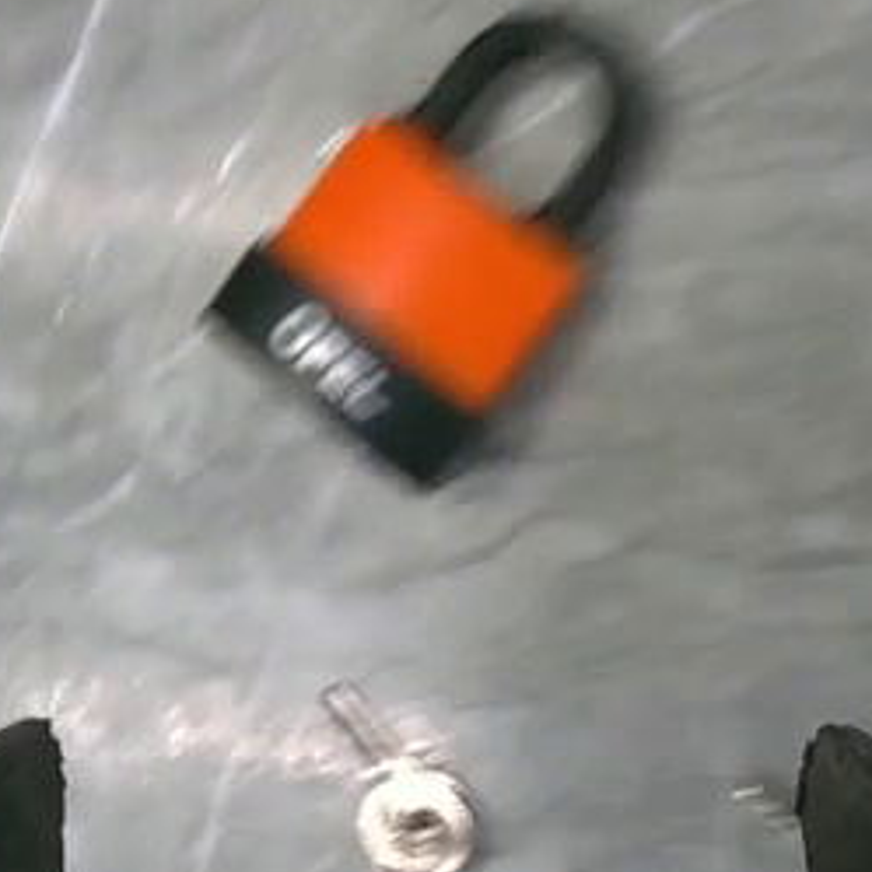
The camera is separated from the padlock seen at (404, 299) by 0.207 m.
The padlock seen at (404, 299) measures 0.042 m across.
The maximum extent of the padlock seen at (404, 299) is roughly 0.071 m.
